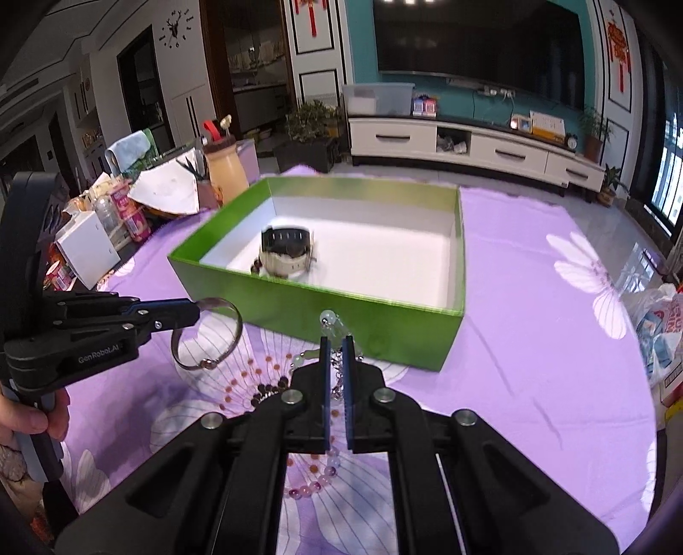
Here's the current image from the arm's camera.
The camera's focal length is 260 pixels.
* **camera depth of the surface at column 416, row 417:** 63 millimetres
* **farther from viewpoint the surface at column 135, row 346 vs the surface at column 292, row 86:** the surface at column 292, row 86
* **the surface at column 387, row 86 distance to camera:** 1343 millimetres
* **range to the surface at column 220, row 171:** 406 millimetres
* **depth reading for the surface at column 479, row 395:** 172 millimetres
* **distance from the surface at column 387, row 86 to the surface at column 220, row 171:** 1503 millimetres
